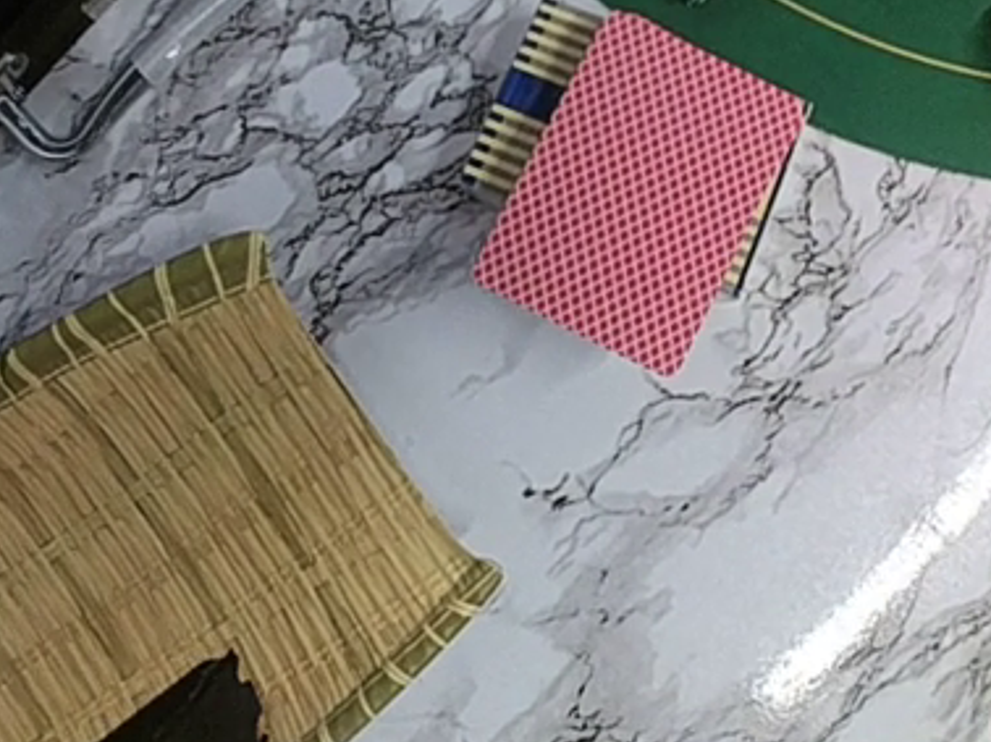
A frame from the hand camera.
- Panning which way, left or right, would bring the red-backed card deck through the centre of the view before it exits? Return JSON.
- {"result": "right"}
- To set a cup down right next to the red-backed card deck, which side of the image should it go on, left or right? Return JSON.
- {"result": "right"}
